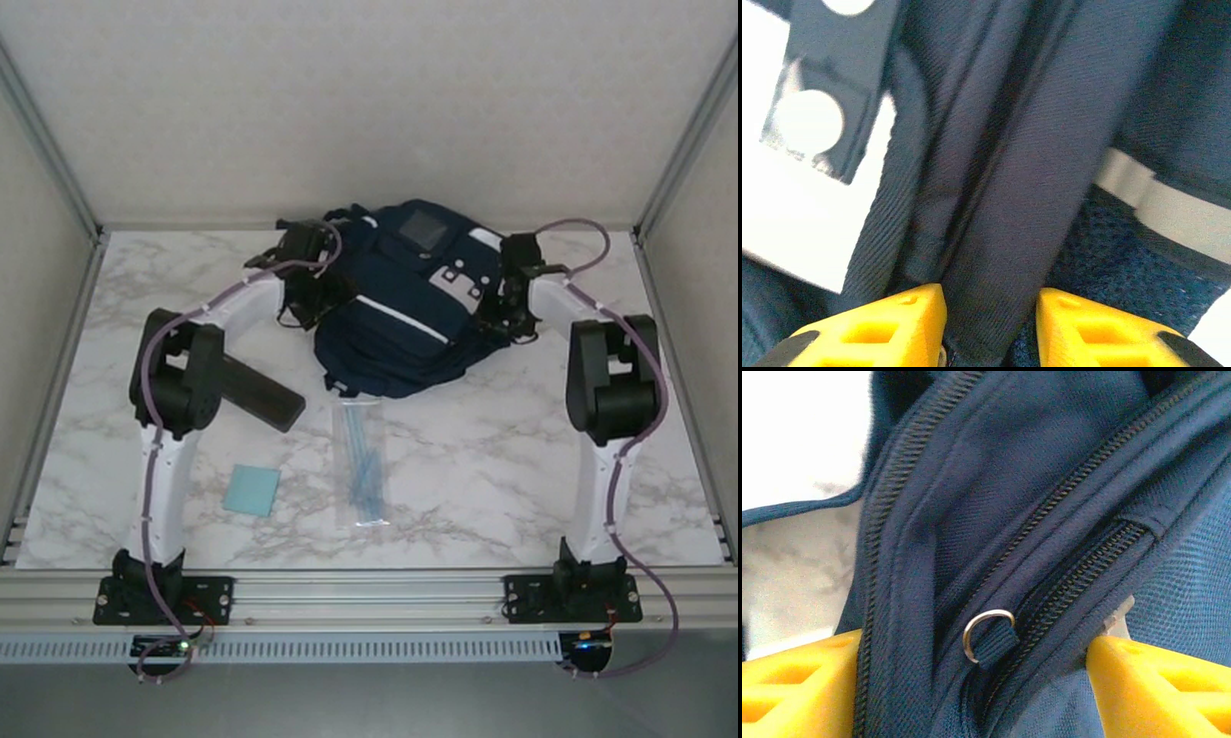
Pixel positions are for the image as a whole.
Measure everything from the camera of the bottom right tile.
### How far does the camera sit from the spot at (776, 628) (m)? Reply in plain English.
I'd estimate 0.088 m.

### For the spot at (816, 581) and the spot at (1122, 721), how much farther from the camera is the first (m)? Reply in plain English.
Roughly 0.020 m farther from the camera.

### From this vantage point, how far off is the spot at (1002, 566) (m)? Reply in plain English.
0.081 m.

